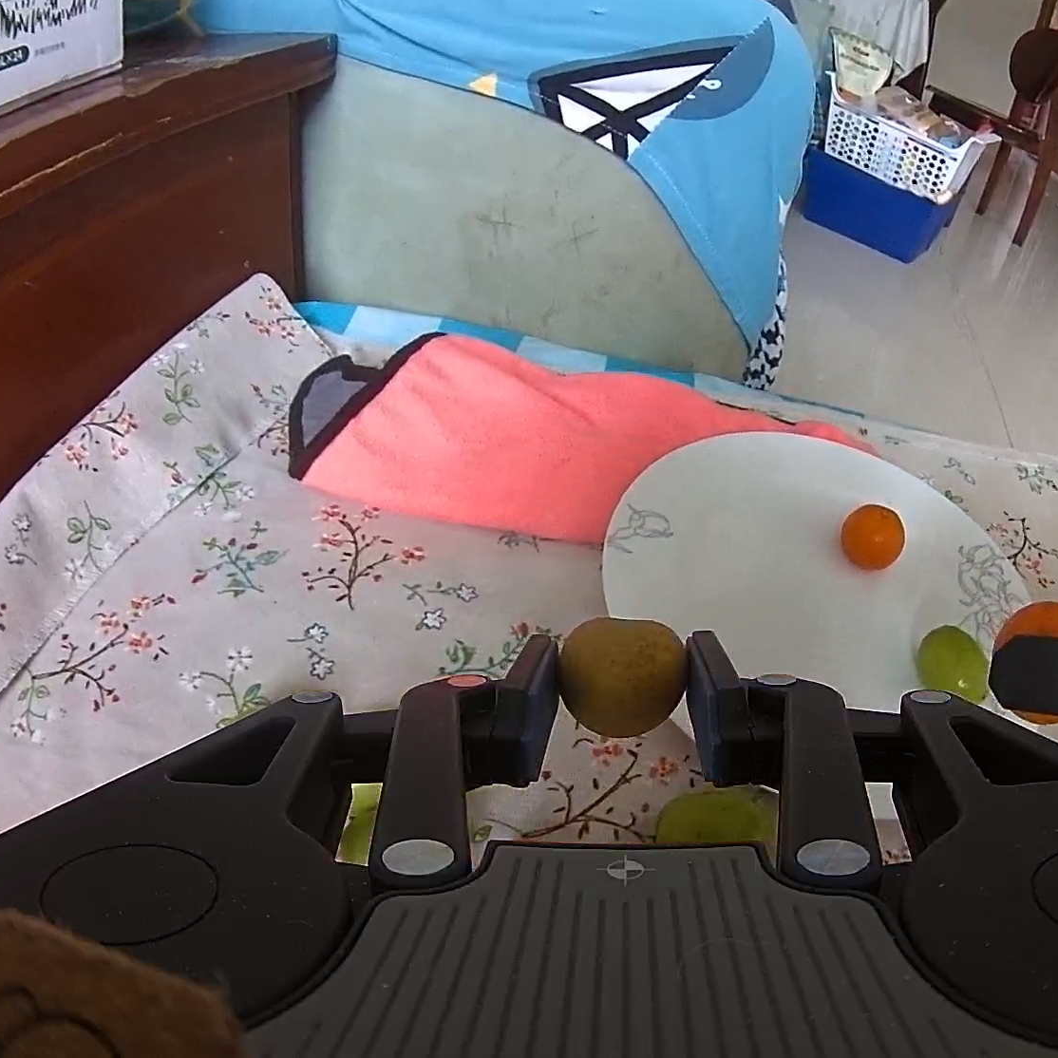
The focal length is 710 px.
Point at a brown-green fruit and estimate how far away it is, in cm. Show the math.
Position in the image: (618, 670)
Edge pixels: (617, 736), (626, 619)
Apparent span = √((626 - 617)² + (736 - 619)²) = 117 px
Physical span ≈ 2.4 cm
Depth = focal length × physical span / apparent span = 710 × 2.4 / 117 = 14.6 cm
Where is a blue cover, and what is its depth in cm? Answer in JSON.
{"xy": [539, 30], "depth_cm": 33.9}
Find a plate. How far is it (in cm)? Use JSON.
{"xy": [724, 537], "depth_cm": 31.4}
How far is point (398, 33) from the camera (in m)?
0.35
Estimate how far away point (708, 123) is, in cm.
35.5
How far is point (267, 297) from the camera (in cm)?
37.8
